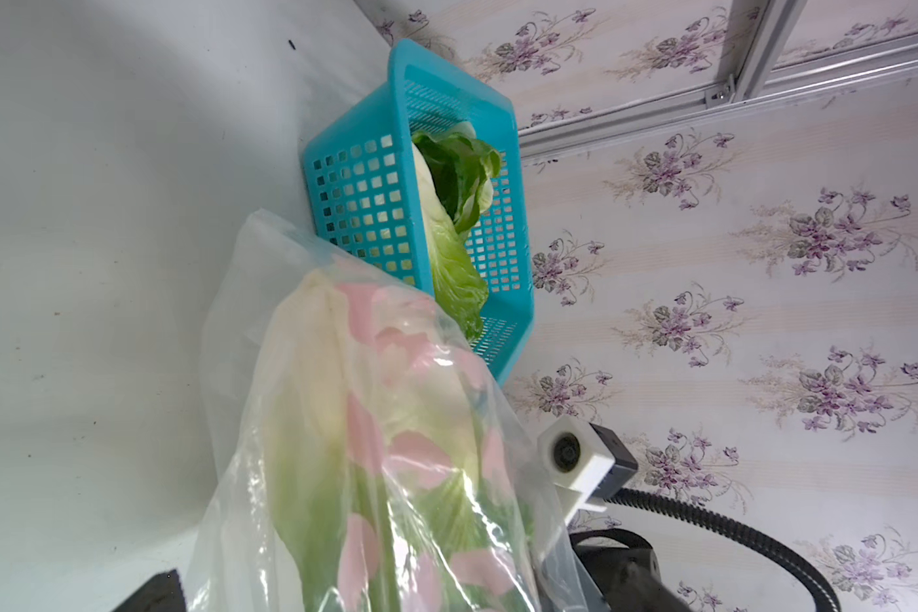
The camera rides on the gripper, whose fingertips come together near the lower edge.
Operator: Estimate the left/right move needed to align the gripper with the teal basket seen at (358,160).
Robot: Left: 1.1 inches
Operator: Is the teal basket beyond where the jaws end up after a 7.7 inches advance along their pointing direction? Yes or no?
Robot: Yes
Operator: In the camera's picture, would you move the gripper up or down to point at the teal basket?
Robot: Up
